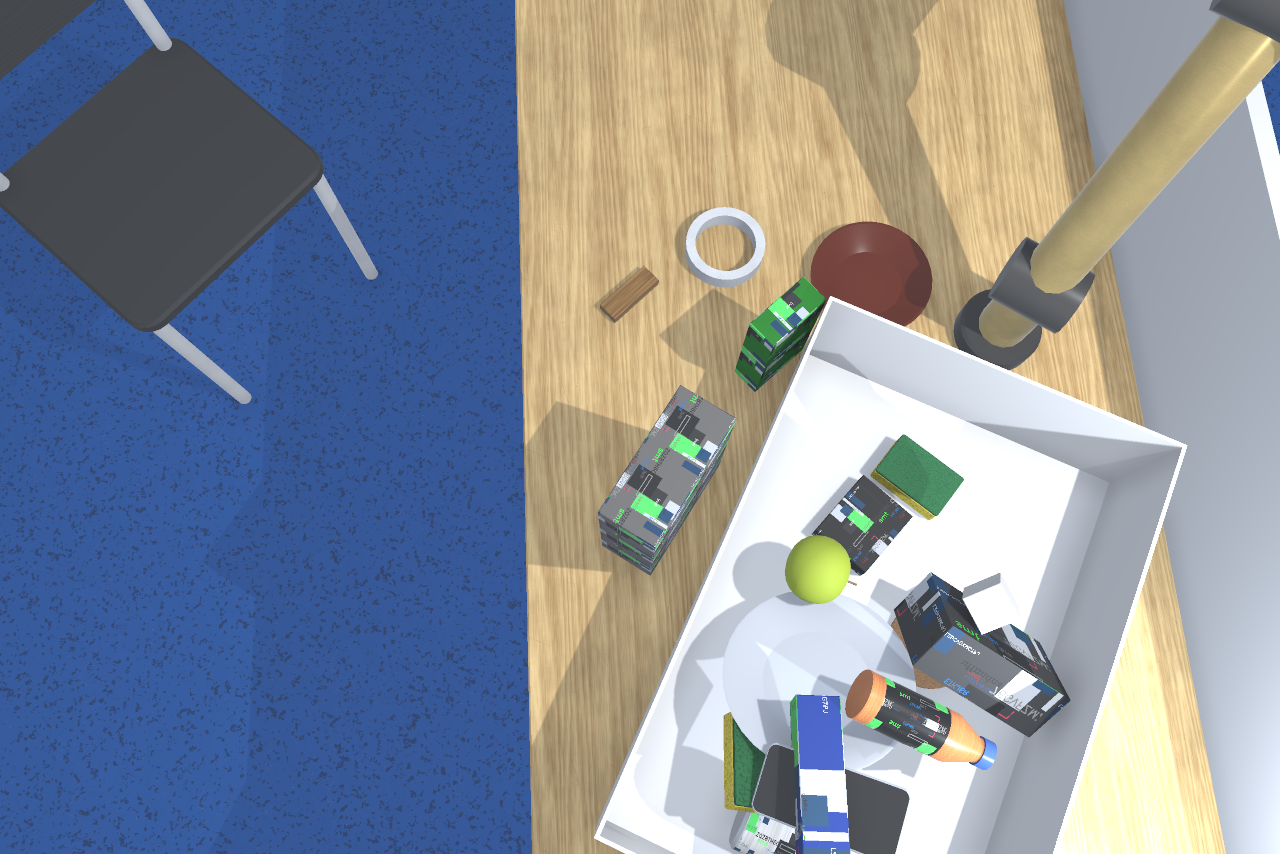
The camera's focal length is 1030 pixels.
1. How far from the camera would you say the bottle seen at column 916, row 721 is?
Somewhere near 0.998 metres.
2. How much distance lies between the bottle seen at column 916, row 721 and the box seen at column 664, row 479, point to point?
It comes to 0.340 metres.
3. What is the distance between the camera and the plate seen at column 874, row 271?
Roughly 1.296 metres.
4. How far off is the spot at pixel column 969, row 306 from whoever took this picture?
I'd estimate 1.252 metres.
5. Less than 2 metres from the camera: is that where the sponge seen at column 917, row 477 is?
Yes.
6. Tell me which of the spot at pixel column 948, row 715 and the spot at pixel column 300, row 191 is more distant from the lens.
The spot at pixel column 300, row 191.
7. Along the viewing direction, how far away is the box seen at column 664, row 479?
1.011 metres, roughly.
